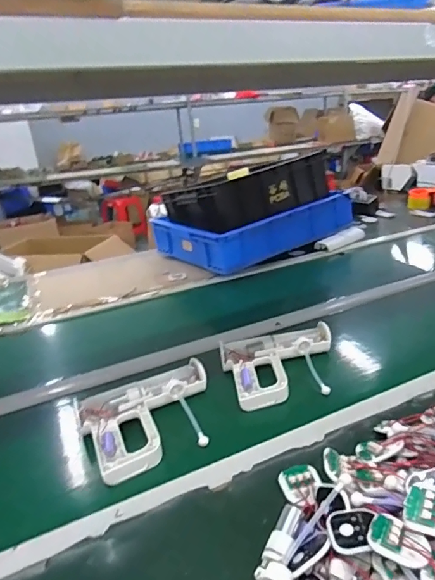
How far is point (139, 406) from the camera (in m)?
0.68
